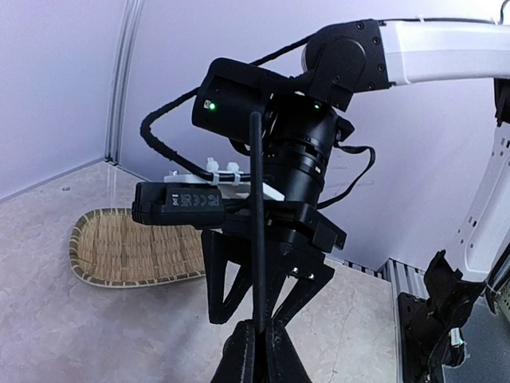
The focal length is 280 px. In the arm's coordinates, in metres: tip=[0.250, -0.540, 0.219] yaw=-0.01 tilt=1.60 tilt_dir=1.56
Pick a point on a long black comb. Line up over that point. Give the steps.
Long black comb: at (256, 199)
Spot straight below the gripper: (259, 331)
Error right in the image ≈ -0.011 m
Error up in the image ≈ 0.023 m
Image right, in the arm's axes = (cos(yaw), sin(yaw)) = (cos(-0.01), sin(-0.01)) = (1.000, -0.010)
Image up, in the arm's axes = (-sin(yaw), cos(yaw)) = (0.010, 1.000)
Move = error right × image right + error up × image up = -0.011 × (1.000, -0.010) + 0.023 × (0.010, 1.000) = (-0.011, 0.023) m
New position = tip + move = (0.250, -0.540) + (-0.011, 0.023) = (0.239, -0.517) m
Length of the move = √((-0.011)² + 0.023²) = 0.025 m
Lined up before moving (within 0.02 m)? 0.025 ≥ 0.02, so no
